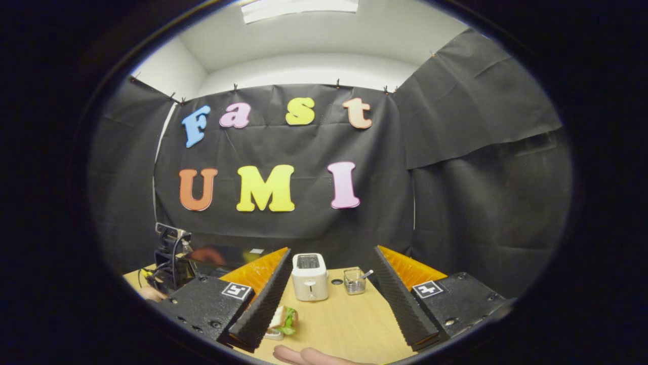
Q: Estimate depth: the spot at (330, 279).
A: 69 cm
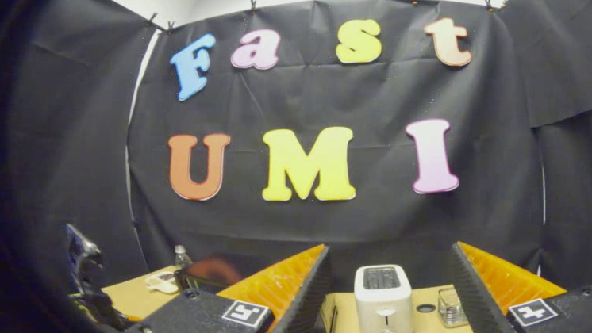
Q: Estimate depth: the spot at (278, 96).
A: 98 cm
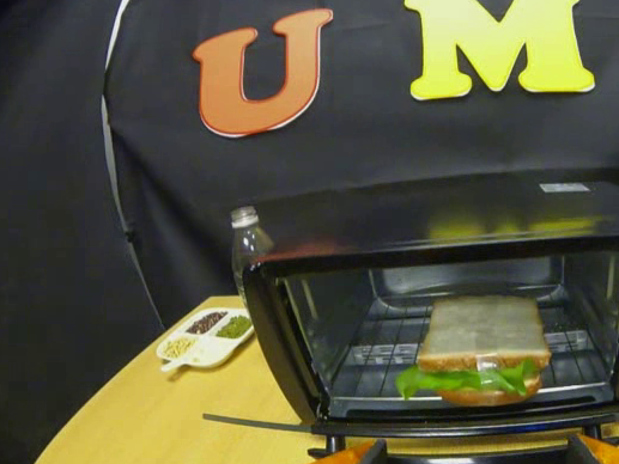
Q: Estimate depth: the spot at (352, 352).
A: 37 cm
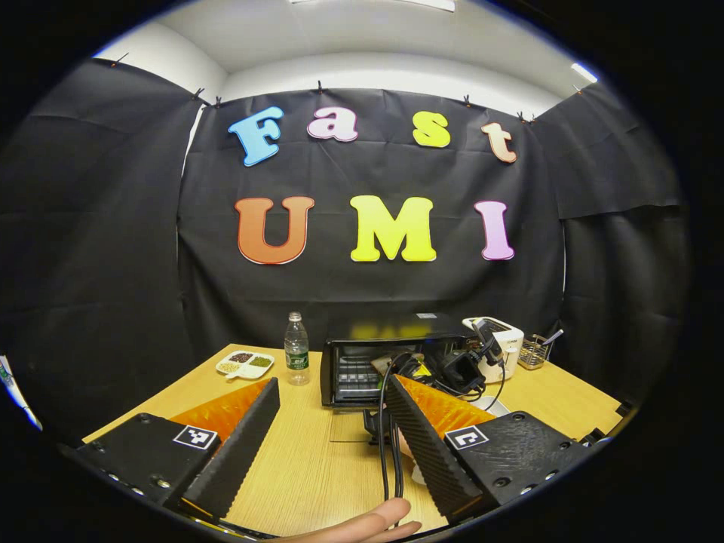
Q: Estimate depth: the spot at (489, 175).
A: 92 cm
